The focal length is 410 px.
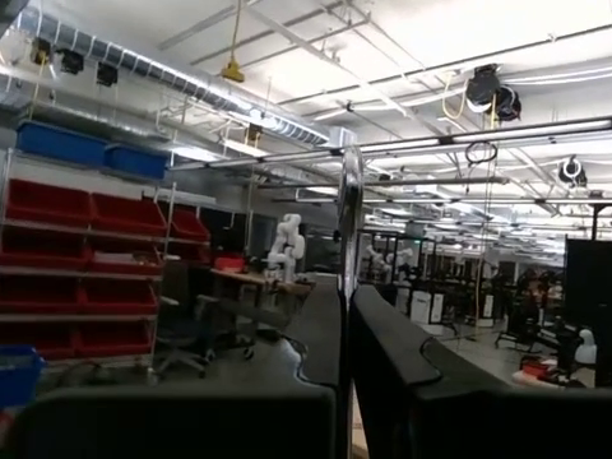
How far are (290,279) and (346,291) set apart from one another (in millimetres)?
3397

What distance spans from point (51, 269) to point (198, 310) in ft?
4.712

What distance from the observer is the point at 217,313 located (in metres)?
4.059

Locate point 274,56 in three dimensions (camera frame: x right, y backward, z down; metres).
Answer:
(-0.295, -3.865, -1.627)

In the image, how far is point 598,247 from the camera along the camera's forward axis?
10.983 feet

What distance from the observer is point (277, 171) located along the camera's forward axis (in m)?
5.789

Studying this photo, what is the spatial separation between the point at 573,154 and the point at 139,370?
16.613 feet

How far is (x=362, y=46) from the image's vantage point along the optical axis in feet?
11.703

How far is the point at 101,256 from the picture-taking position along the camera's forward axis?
3140 mm

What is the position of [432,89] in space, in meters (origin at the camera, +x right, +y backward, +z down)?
(1.273, -4.125, -1.401)

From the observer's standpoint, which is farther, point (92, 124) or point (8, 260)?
point (92, 124)

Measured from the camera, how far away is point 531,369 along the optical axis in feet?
7.384

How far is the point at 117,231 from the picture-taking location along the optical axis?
3192 millimetres

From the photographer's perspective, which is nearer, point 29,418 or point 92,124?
point 29,418

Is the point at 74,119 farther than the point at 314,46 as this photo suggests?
Yes

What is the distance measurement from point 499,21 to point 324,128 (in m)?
2.402

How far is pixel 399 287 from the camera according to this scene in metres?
5.710

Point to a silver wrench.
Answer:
(348, 223)
